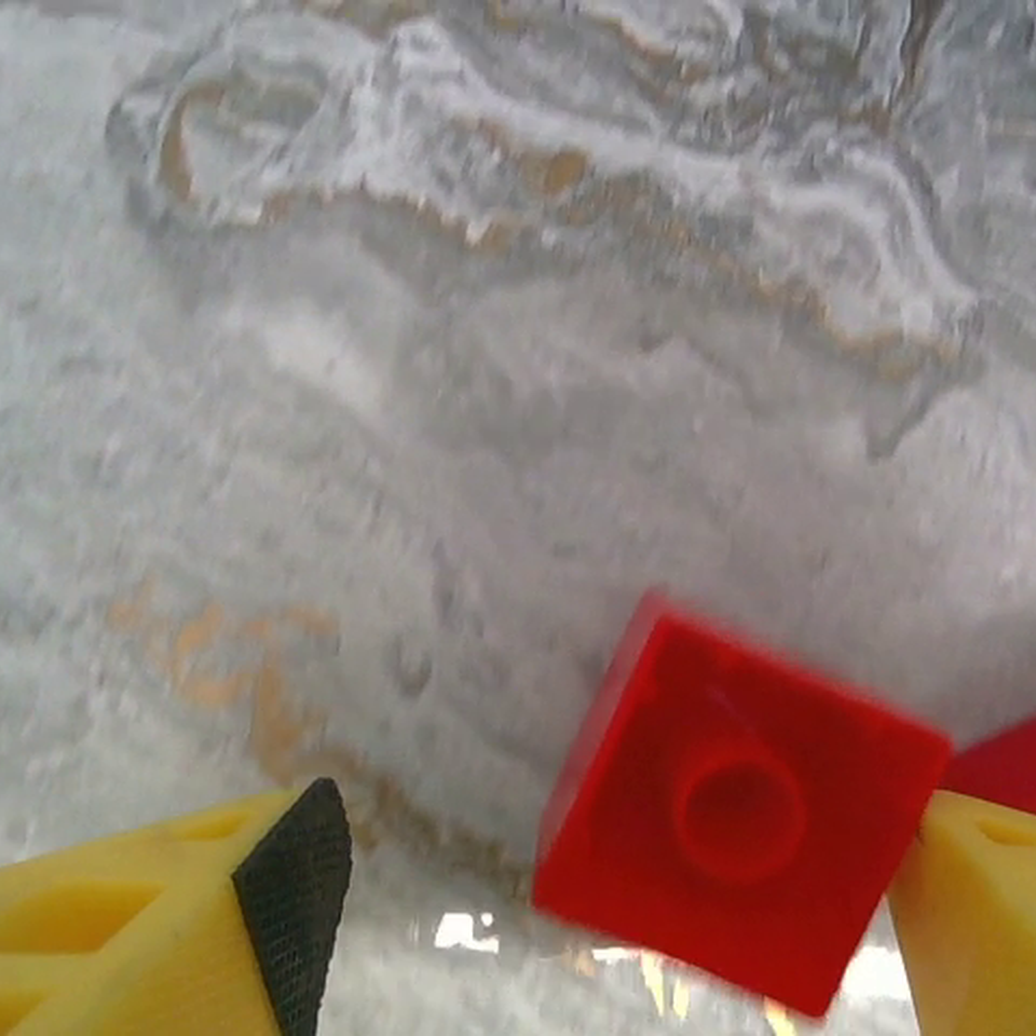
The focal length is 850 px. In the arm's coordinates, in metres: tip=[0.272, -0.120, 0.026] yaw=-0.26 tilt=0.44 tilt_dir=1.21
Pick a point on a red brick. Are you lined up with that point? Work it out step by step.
Red brick: pixel (730, 797)
Where the gripper would land: (609, 838)
Offset right in the picture ≈ 0.011 m
Offset up in the picture ≈ 0.008 m
Picture right, in the arm's axes = (cos(yaw), sin(yaw)) = (cos(-0.26), sin(-0.26)) = (0.966, -0.257)
Picture up, in the arm's axes = (-sin(yaw), cos(yaw)) = (0.257, 0.966)
Move = offset right × picture right + offset up × picture up = 0.011 × (0.966, -0.257) + 0.008 × (0.257, 0.966) = (0.013, 0.005) m
Target = tip + move = (0.272, -0.120) + (0.013, 0.005) = (0.285, -0.115) m
Length of the move = √(0.013² + 0.005²) = 0.014 m
Lined up (within 0.02 m)? 0.014 < 0.02, so yes
